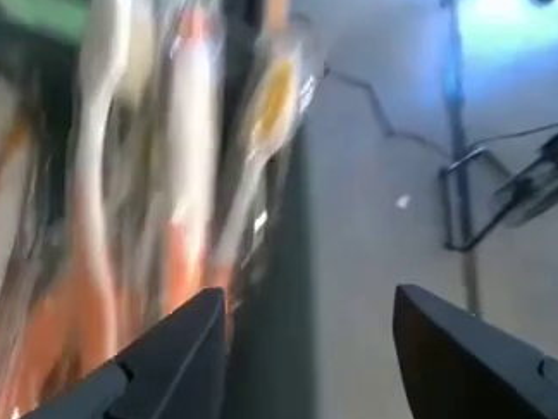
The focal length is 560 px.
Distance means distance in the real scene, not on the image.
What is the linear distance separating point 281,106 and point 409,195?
1573 mm

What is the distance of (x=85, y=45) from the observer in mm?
136

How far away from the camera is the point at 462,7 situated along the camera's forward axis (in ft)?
7.24

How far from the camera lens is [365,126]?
65.62 inches

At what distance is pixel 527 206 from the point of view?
4.983 ft

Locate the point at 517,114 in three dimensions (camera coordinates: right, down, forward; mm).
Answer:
(934, -372, 2206)

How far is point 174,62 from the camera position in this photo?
15.1 centimetres

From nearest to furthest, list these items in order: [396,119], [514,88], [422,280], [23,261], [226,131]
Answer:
[23,261], [226,131], [422,280], [396,119], [514,88]

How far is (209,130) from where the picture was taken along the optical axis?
0.501 feet

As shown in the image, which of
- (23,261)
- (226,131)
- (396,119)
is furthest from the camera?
(396,119)

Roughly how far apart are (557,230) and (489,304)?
0.58 meters

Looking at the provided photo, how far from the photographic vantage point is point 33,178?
15.4cm

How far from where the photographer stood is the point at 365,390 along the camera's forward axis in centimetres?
138.4

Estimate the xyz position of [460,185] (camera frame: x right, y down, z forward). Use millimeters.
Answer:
(590, -78, 1830)

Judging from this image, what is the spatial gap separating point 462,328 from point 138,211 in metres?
0.09

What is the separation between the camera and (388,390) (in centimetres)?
142.8

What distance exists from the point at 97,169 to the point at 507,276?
1.92m

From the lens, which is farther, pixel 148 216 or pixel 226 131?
pixel 226 131

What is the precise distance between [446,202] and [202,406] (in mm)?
1786

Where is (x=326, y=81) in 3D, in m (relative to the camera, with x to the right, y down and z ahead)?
(0.136, -0.369, 1.621)

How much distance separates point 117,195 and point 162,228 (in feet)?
0.05

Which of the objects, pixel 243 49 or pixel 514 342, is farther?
pixel 243 49

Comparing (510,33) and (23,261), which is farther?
(510,33)
